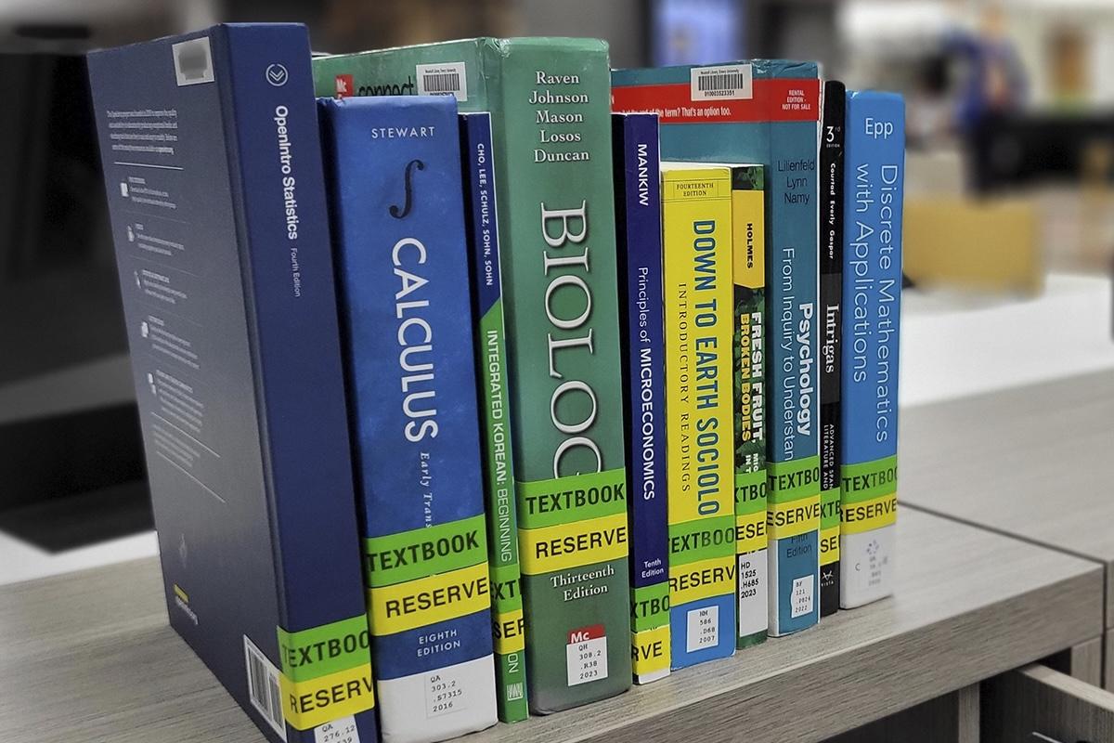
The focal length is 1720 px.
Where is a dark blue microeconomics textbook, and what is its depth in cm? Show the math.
Location: (642, 381)
Endpoints: (634, 113), (652, 680)
Span in pixels = sqrt((652 - 634)**2 + (680 - 113)**2) = 567 px
Actual span ~ 25.5 cm
Distance = focal length * actual span / span in pixels = 1720 * 25.5 / 567 = 77.4 cm
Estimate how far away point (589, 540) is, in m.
0.772
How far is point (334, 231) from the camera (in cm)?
70.7
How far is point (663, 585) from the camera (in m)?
0.798
